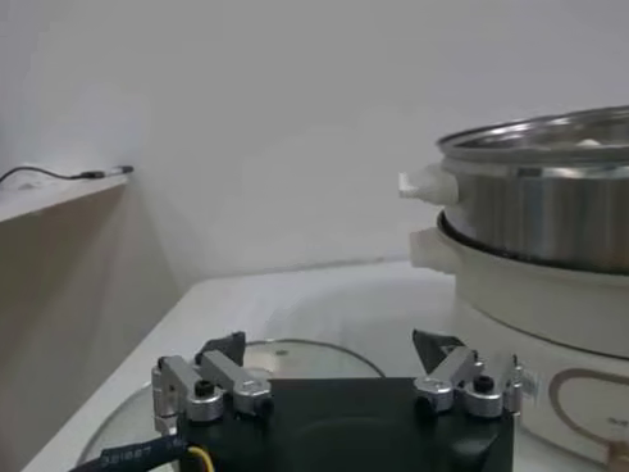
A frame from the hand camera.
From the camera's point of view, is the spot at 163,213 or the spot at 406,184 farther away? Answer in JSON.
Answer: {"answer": "spot at 163,213"}
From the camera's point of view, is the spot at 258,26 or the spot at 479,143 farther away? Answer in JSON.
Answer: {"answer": "spot at 258,26"}
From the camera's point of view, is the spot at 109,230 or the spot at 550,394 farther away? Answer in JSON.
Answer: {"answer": "spot at 109,230"}
